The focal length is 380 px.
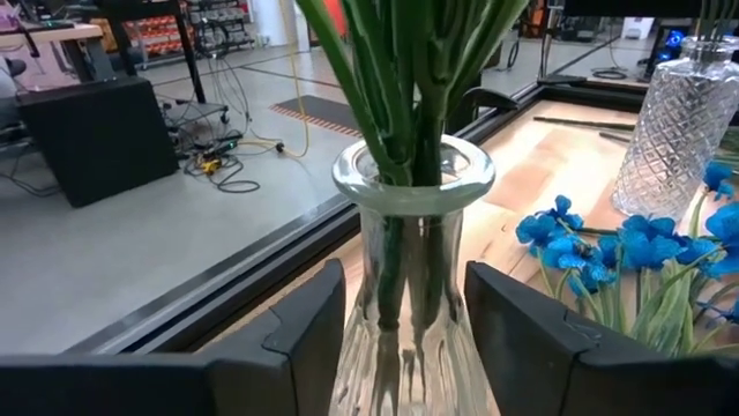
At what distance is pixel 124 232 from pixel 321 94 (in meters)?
2.393

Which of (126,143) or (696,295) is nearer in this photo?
(696,295)

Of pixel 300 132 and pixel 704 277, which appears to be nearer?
pixel 704 277

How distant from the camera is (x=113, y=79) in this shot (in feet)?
7.128

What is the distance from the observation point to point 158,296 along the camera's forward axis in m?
1.515

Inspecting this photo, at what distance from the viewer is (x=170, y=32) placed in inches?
152.05

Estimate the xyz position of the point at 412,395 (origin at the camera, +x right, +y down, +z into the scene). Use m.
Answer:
(0.011, 0.052, 0.105)

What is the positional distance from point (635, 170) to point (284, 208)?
1878 millimetres

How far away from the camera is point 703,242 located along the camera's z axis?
0.756ft

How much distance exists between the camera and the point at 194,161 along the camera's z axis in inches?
101.22

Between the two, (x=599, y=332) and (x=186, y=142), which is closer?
(x=599, y=332)

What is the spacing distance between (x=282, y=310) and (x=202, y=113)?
335.3 centimetres

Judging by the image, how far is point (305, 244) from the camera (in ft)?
0.892

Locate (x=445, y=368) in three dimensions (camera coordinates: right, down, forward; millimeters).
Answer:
(20, 43, 103)

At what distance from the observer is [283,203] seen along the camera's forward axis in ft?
6.812

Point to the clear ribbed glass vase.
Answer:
(411, 288)

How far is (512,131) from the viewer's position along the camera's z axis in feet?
1.550

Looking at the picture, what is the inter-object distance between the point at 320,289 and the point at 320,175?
230.6cm
